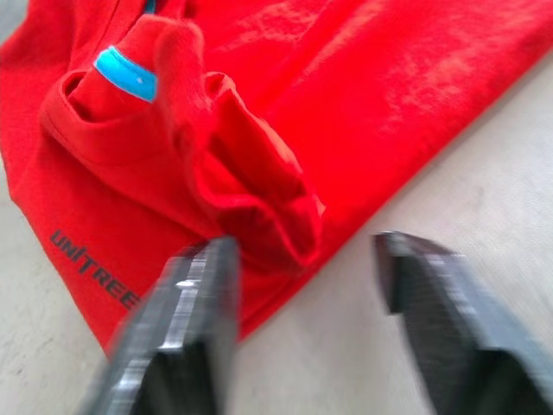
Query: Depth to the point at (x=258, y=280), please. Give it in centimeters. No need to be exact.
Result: About 11 cm
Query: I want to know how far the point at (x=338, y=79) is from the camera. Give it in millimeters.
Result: About 113 mm
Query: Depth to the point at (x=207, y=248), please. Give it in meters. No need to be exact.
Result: About 0.08 m
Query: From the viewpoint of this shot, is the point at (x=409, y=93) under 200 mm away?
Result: Yes
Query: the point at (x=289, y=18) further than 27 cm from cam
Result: No
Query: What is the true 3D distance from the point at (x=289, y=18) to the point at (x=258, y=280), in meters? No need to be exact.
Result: About 0.10 m
